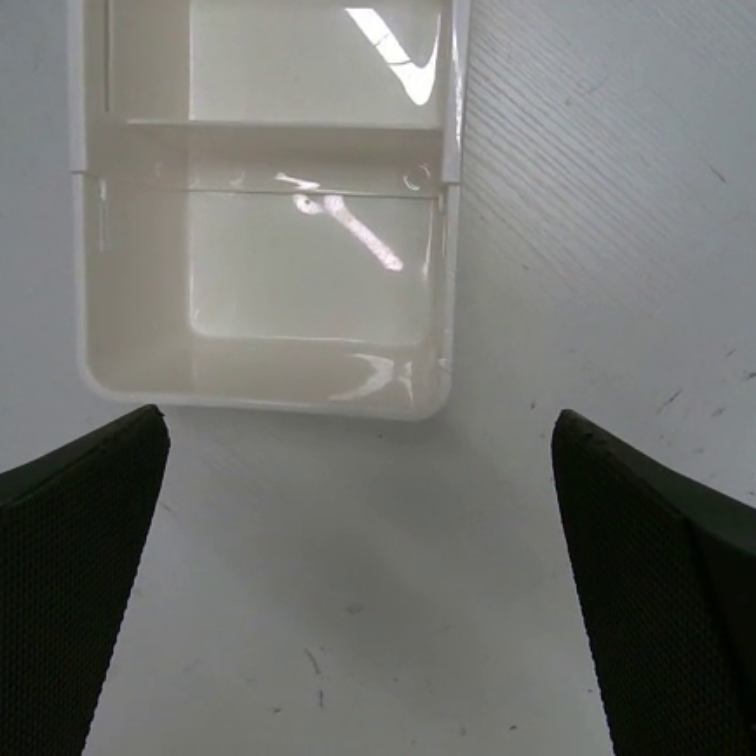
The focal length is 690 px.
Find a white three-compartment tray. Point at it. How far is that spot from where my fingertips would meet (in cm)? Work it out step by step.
Where the fingertips would meet: pixel (356, 424), depth ≈ 14.9 cm
White three-compartment tray: pixel (270, 67), depth ≈ 32.8 cm
Ahead = object depth − fingertip depth = 32.8 − 14.9 = 17.9 cm
Right of the fingertips ≈ -4.9 cm
Down from the fingertips ≈ -15.2 cm
Total distance = √(ahead² + right² + down²) = √(17.9² + (-4.9)² + (-15.2)²) = 24.0 cm
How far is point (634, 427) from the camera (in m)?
0.339
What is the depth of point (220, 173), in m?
0.337
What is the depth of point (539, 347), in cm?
33.8
